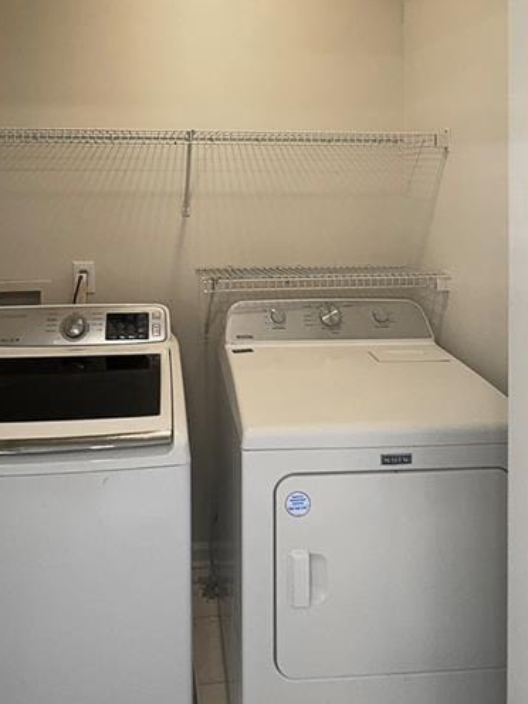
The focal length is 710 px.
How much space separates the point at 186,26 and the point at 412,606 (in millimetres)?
2175

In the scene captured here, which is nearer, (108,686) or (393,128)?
(108,686)

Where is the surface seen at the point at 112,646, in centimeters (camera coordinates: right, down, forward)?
(-32, 62, 143)

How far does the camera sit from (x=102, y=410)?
1.60 metres

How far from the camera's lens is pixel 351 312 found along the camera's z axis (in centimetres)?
251

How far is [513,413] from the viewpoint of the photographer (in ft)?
4.44

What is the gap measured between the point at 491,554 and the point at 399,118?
6.04ft

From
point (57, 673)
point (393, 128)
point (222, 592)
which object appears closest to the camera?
point (57, 673)

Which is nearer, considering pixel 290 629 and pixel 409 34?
pixel 290 629

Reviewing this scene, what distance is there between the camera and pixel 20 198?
2607 mm

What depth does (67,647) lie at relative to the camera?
140 cm

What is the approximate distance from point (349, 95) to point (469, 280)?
949 mm

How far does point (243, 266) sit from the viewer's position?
9.13 ft

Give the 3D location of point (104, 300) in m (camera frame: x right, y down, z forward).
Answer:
(-0.61, -0.19, 2.68)

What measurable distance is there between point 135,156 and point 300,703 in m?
1.98

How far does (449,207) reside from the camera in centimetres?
248

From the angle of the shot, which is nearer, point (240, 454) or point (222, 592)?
point (240, 454)

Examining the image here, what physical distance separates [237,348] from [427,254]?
2.78 feet

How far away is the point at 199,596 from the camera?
2.60 metres

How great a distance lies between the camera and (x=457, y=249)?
2412mm

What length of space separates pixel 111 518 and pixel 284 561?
0.39 metres

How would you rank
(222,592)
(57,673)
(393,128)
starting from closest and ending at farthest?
(57,673) → (222,592) → (393,128)

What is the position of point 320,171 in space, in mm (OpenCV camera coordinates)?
(208, -682, 2807)
